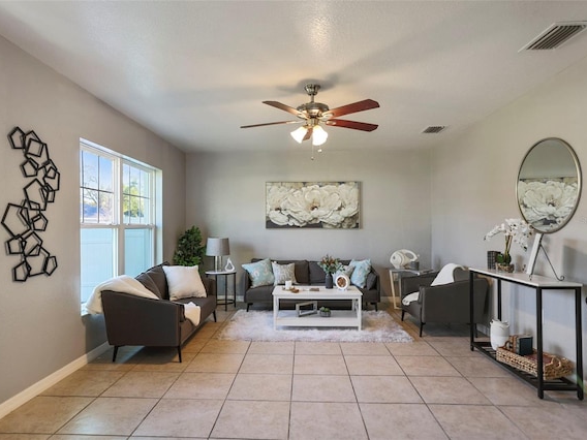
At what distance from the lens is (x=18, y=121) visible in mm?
2672

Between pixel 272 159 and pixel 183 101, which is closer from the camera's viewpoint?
pixel 183 101

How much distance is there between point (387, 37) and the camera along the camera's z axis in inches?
101

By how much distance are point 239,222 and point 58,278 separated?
11.6 ft

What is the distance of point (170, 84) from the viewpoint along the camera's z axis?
334 centimetres

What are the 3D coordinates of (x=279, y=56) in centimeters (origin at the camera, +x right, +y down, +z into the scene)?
(-11, -125, 280)

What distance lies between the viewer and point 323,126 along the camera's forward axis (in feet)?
16.0

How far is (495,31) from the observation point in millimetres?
2501

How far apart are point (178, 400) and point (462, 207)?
14.1ft

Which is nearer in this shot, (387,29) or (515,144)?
(387,29)

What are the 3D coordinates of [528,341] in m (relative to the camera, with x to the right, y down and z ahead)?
(2.08, 1.07, 3.28)

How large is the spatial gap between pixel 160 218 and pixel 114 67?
2753mm

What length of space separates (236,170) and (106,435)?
4712mm

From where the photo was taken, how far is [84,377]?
316cm

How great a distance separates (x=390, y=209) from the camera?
641cm

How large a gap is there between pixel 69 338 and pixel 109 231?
1.27m

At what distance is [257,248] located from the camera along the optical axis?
641 centimetres

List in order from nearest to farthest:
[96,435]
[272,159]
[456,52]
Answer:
[96,435], [456,52], [272,159]

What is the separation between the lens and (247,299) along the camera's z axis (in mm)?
5514

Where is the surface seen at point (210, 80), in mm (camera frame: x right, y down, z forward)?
(-743, -1247, 3251)

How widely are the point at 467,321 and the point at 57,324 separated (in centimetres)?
426

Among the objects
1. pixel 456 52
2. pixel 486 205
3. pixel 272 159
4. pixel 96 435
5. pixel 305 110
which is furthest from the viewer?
pixel 272 159

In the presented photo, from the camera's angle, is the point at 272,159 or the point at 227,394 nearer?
the point at 227,394
